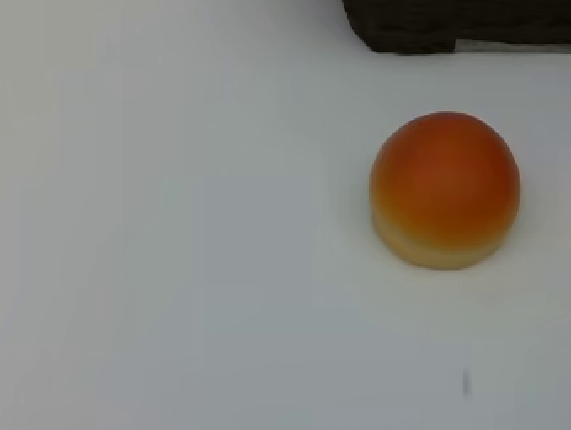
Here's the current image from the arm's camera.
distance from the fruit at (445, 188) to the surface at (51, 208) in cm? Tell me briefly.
approx 18.1 cm
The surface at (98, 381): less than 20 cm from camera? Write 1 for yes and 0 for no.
0
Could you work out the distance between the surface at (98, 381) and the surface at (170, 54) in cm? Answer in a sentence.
The distance is about 19.1 cm.
